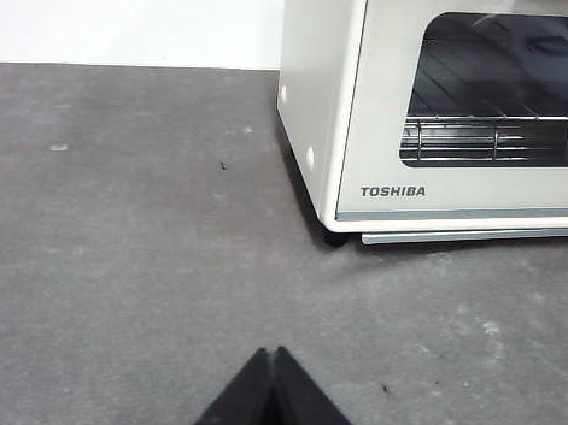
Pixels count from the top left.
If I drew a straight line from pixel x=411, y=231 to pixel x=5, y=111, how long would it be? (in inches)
Around 16.2 inches.
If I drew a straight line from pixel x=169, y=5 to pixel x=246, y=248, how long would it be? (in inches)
Around 15.9 inches.
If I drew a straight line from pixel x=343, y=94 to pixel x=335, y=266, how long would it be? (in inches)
Around 4.5 inches.
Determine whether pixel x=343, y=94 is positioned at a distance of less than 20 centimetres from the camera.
No
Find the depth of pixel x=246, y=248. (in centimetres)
36.6 centimetres, roughly.
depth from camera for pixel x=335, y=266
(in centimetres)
Roughly 35.5 centimetres.
